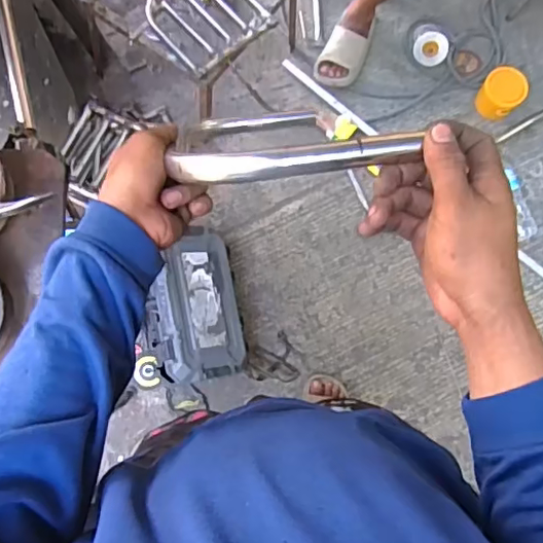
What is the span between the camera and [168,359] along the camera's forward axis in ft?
4.324

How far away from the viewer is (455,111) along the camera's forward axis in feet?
5.722

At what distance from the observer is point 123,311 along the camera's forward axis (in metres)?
0.422

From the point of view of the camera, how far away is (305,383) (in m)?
1.504

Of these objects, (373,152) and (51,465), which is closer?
(51,465)

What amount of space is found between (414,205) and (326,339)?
3.700 feet

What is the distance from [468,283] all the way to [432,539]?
173 millimetres

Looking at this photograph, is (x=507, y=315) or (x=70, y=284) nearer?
(x=507, y=315)

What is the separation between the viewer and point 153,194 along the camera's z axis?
1.471 ft

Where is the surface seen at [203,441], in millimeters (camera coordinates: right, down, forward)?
(-48, 118, 389)

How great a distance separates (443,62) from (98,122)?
100.0cm

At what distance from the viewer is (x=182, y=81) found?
5.541 feet

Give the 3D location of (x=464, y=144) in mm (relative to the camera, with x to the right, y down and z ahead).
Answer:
(140, -92, 428)

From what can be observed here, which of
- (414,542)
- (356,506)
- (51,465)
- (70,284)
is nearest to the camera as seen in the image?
(414,542)

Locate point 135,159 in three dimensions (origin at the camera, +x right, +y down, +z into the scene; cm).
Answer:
(-10.4, -8.4, 43.7)

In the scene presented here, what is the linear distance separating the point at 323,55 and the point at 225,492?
1.583 meters

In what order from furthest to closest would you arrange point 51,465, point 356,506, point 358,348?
point 358,348, point 51,465, point 356,506

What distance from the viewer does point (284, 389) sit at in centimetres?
149.8

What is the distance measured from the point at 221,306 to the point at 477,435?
1.051 metres

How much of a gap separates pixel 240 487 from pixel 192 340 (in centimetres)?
104.8

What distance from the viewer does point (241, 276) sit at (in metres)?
1.562

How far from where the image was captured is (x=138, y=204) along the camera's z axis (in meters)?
0.439

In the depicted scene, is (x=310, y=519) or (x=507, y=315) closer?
(x=310, y=519)
